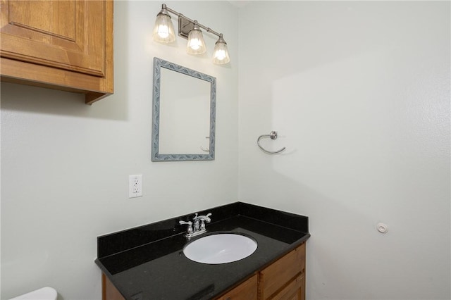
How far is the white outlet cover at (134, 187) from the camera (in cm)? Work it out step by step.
Opposite edges: (135, 174), (135, 197)
Real size ≈ 13.1 cm
Size in pixels = 197 − 174 = 23 px
Focal length ≈ 220 px
Depth = focal length × real size / size in pixels = 220 × 13.1 / 23 = 125.3 cm
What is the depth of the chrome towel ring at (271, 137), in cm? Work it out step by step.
Opposite edges: (264, 134), (275, 154)
Real size ≈ 17.6 cm
Size in pixels = √((275 − 264)² + (154 − 134)²) = 23 px
Depth = focal length × real size / size in pixels = 220 × 17.6 / 23 = 168.3 cm
